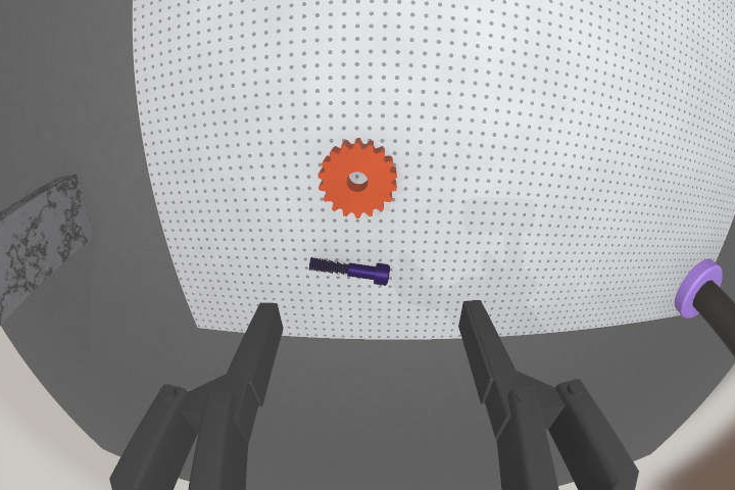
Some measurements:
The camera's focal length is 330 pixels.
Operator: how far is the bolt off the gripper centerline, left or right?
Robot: 16 millimeters left
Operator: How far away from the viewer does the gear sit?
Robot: 234 millimeters
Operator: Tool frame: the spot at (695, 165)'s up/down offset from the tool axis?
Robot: 32 millimeters up
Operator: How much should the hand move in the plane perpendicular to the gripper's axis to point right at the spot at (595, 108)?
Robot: 183 millimeters right, 64 millimeters up
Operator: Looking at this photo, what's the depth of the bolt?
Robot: 272 millimeters
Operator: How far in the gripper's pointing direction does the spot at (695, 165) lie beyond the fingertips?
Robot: 150 millimeters
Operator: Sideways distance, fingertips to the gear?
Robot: 13 millimeters left
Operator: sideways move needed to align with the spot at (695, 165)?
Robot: 341 millimeters right
